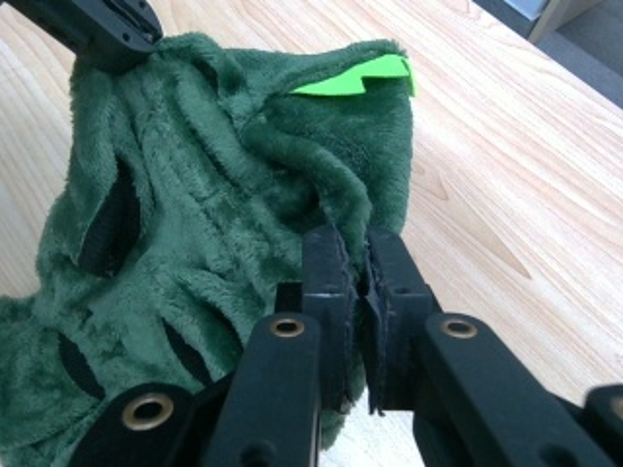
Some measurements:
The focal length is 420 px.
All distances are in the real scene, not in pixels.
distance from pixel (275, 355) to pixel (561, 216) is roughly 28.8 centimetres
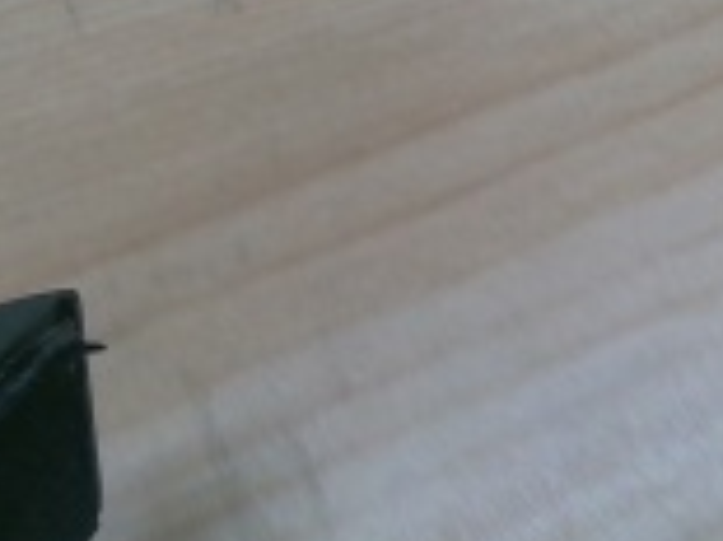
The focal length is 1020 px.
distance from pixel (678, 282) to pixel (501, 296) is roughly 2.2 centimetres
